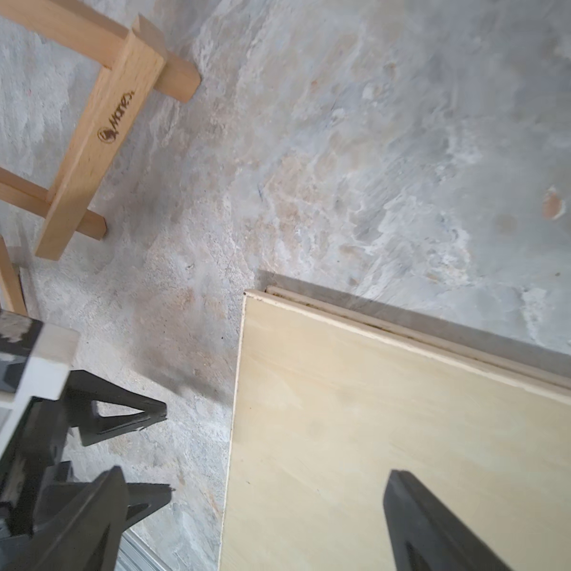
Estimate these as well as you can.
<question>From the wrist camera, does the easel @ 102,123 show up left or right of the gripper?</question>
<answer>left</answer>
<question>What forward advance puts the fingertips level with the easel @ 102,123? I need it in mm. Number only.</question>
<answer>158</answer>
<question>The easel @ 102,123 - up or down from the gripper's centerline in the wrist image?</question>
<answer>up</answer>
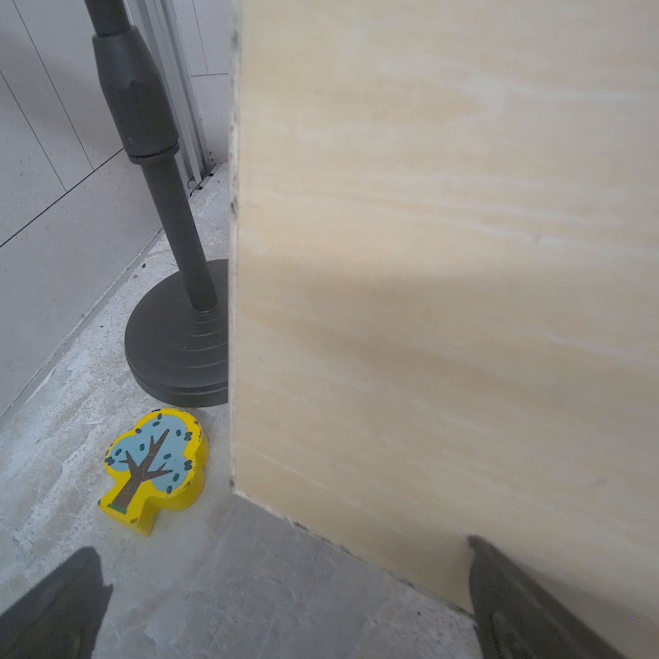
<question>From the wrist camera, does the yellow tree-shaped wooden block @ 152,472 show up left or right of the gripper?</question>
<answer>left</answer>
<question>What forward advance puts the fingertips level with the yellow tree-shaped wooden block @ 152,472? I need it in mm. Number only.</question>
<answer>87</answer>
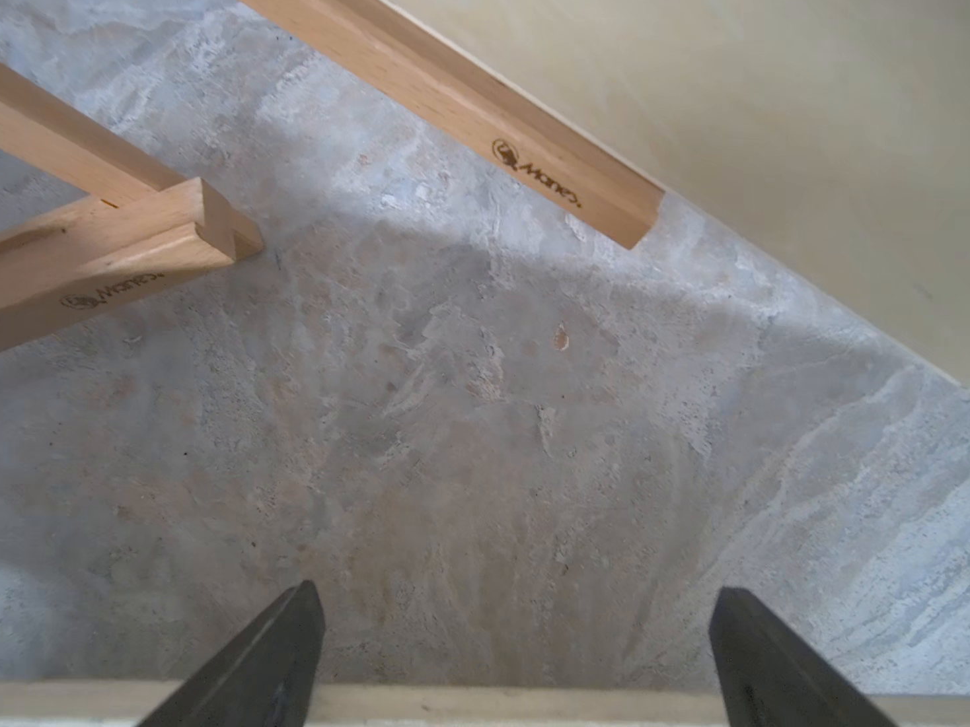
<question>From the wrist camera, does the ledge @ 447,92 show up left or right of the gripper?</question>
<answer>left</answer>
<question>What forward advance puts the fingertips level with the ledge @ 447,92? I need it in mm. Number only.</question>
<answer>114</answer>
